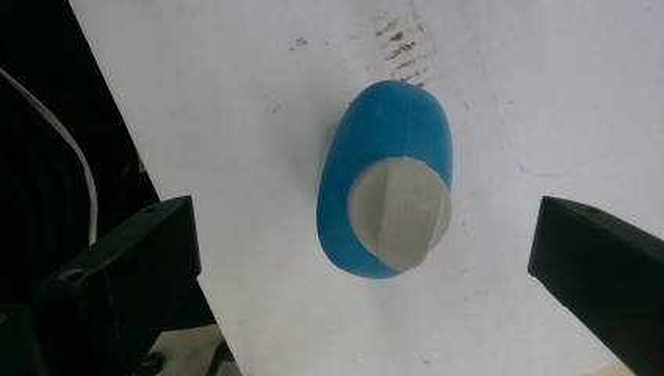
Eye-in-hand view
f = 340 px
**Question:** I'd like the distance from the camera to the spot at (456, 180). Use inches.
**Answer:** 11.6 in

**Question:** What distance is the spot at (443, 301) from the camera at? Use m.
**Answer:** 0.307 m

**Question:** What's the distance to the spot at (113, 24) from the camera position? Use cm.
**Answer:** 27.3 cm

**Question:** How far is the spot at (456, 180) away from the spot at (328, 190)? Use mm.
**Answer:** 199 mm

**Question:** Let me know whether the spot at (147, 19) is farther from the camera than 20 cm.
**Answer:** yes

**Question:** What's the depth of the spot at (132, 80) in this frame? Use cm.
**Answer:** 27.8 cm

